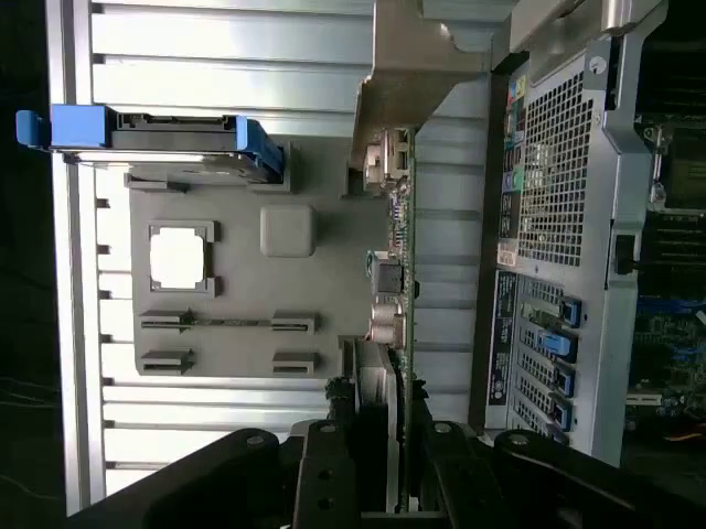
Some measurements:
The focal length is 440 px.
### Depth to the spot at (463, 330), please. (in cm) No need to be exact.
39

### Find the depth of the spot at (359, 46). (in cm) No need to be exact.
36

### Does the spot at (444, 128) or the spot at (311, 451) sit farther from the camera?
spot at (444, 128)

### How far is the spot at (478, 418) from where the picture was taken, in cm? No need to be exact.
38

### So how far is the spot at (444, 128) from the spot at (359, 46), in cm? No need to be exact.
10

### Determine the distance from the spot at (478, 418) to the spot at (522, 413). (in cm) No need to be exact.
4

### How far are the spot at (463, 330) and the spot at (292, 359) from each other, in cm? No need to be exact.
15

